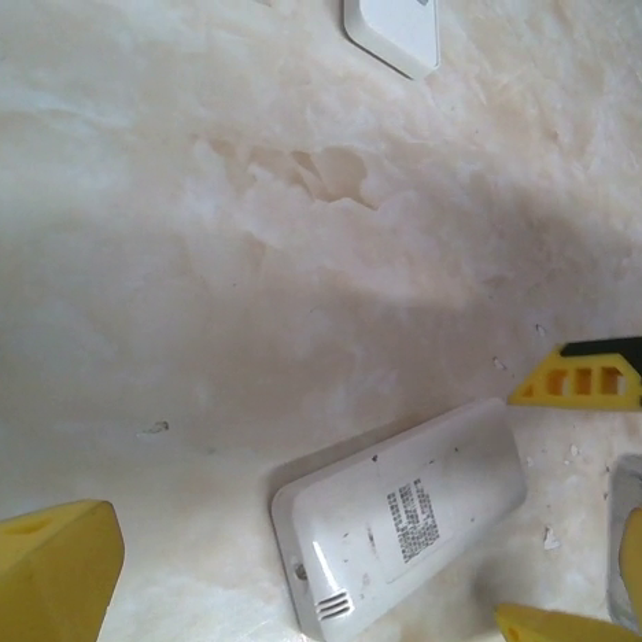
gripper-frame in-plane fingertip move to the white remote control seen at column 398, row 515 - right: 1.0 cm, down: 7.3 cm
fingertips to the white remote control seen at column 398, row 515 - 10.7 cm
